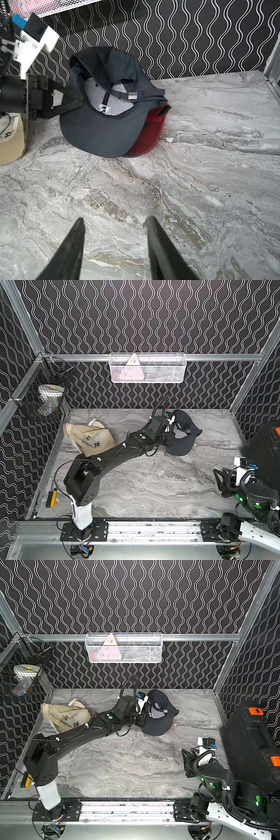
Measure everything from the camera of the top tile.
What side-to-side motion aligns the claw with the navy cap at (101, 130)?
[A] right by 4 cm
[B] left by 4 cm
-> [B] left by 4 cm
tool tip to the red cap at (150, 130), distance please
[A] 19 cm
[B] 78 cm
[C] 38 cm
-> [C] 38 cm
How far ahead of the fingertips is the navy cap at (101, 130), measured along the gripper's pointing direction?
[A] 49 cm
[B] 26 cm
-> [B] 26 cm
